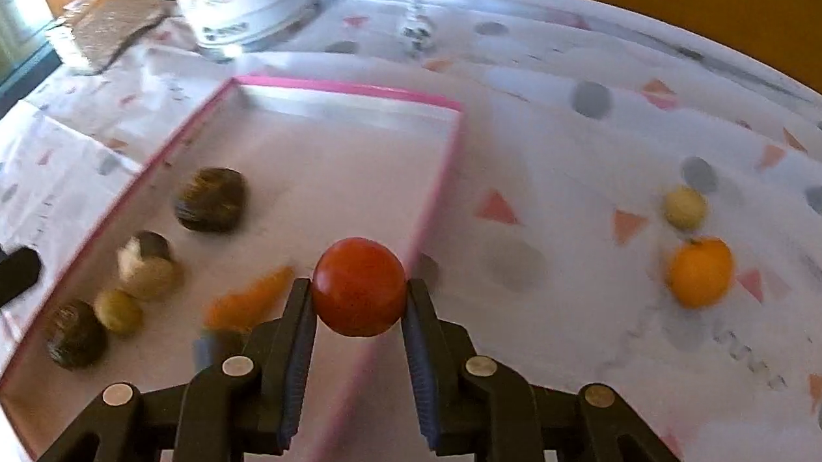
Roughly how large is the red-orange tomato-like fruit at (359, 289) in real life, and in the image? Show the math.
True size ≈ 2.9 cm
Opposite edges: (359, 237), (359, 336)
Apparent size = 336 - 237 = 99 px
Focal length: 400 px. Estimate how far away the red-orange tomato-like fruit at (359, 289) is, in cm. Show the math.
Distance = focal length · true size / apparent size = 400 · 2.9 / 99 = 11.7 cm
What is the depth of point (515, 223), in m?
0.206
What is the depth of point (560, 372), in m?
0.149
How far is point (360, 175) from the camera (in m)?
0.241
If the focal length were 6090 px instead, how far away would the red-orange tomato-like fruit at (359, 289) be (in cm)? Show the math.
Distance = focal length · true size / apparent size = 6090 · 2.9 / 99 = 178.4 cm
